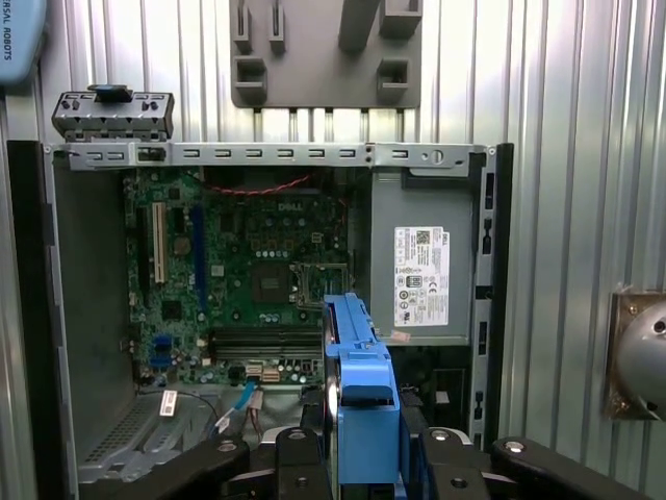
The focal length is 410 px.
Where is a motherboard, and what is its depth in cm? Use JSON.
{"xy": [232, 270], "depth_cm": 45.4}
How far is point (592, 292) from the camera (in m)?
0.488
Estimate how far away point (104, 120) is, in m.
0.322
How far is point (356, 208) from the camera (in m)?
0.432
